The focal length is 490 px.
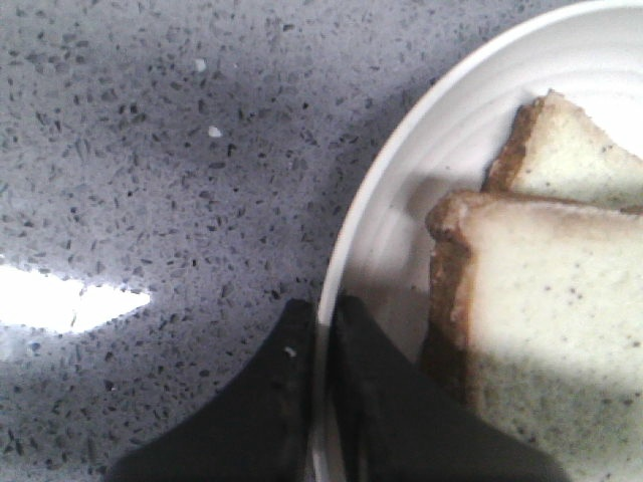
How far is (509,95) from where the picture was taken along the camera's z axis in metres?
0.14

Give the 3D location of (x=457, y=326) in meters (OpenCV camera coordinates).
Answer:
(0.028, 0.023, 0.103)

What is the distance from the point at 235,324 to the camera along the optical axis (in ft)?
0.43

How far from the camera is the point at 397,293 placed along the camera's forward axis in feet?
0.44

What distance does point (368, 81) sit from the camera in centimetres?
14.0

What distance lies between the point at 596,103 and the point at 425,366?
0.321ft

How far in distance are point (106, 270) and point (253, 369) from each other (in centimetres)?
5.9

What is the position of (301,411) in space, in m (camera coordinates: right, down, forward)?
(-0.003, 0.032, 0.083)

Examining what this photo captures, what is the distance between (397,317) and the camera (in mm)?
135

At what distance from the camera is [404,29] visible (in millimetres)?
143

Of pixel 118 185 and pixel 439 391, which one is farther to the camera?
pixel 118 185

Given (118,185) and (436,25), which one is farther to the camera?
(436,25)

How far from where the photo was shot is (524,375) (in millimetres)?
104

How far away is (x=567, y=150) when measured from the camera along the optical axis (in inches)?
5.22

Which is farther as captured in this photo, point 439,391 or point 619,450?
point 619,450

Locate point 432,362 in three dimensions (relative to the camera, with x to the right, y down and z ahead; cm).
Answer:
(2.6, 3.4, 11.6)

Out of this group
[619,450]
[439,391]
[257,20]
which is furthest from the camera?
[257,20]

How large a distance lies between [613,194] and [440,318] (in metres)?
0.07

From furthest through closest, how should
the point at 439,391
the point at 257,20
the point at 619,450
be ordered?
the point at 257,20 > the point at 619,450 > the point at 439,391

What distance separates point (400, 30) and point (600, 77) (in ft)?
0.20

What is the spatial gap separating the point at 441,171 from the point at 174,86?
0.247 feet

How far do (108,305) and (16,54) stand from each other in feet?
0.21

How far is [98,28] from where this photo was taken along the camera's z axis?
0.12 m
